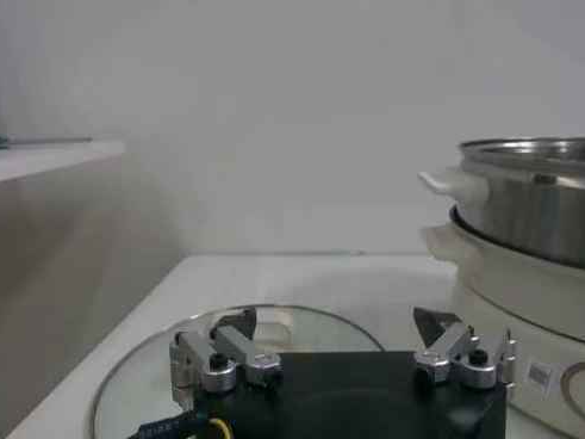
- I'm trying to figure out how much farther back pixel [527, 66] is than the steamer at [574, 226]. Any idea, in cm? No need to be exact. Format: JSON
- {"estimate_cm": 35}
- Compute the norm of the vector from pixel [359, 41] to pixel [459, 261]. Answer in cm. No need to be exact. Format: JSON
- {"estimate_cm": 42}
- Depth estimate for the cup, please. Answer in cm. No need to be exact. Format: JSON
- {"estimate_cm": null}
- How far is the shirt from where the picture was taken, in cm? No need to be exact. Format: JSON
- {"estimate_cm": null}
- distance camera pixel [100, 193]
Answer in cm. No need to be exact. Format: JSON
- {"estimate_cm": 72}
